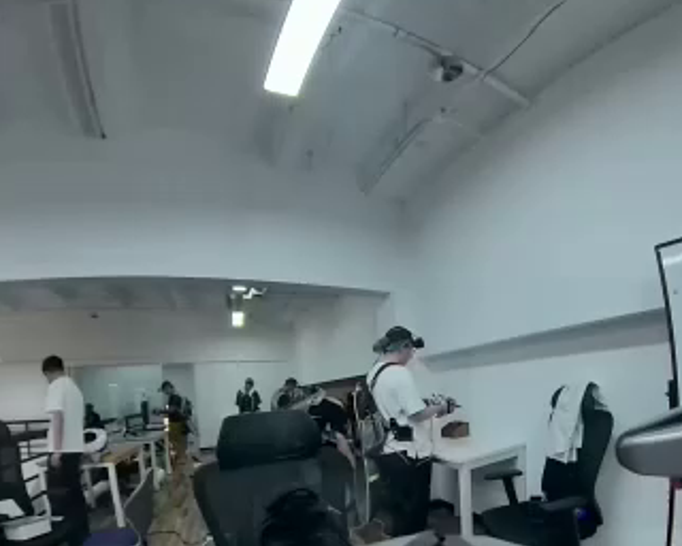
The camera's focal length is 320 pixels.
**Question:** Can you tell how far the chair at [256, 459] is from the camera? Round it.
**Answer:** 98 centimeters.

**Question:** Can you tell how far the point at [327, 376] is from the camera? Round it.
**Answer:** 537 centimeters.

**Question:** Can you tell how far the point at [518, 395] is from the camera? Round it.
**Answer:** 182 centimeters.

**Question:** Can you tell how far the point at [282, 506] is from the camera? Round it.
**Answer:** 73 centimeters.

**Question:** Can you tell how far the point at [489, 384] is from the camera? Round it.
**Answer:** 210 centimeters.

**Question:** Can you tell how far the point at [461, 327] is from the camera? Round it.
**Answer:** 235 centimeters.

